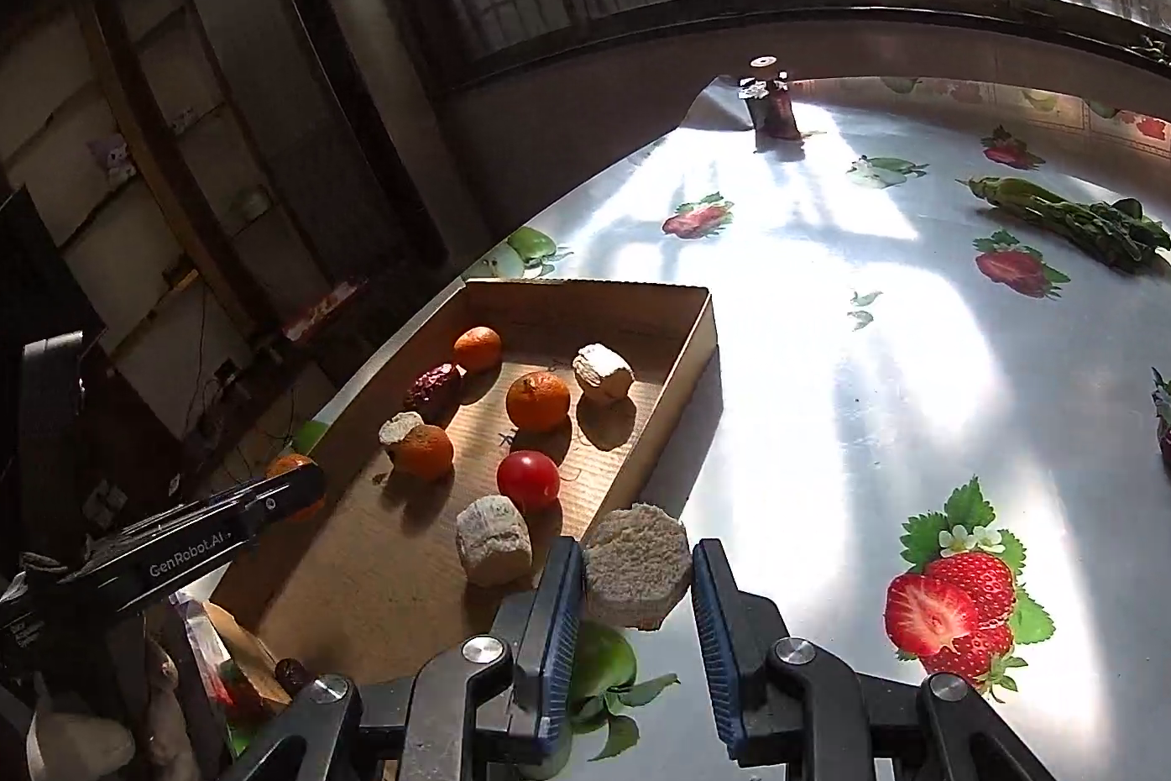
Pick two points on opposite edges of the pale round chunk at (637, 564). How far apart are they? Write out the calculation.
True span ≈ 3.0 cm
Opposite edges: (635, 506), (641, 628)
Apparent span = √((641 − 635)² + (628 − 506)²) = 122 px
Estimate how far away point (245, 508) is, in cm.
14.7
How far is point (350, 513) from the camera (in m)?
0.284
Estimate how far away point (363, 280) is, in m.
1.358
